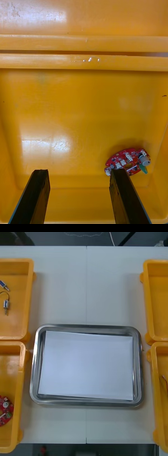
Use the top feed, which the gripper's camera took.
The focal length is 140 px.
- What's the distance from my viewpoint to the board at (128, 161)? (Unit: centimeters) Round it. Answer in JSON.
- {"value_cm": 27}
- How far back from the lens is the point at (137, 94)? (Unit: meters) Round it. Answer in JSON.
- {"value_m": 0.23}
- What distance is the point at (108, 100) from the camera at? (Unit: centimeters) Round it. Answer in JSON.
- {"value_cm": 23}
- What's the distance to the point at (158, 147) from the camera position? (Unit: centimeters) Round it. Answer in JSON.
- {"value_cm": 27}
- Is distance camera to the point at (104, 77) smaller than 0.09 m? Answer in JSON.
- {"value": false}
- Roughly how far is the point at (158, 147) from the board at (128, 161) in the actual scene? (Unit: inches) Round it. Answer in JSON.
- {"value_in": 3}
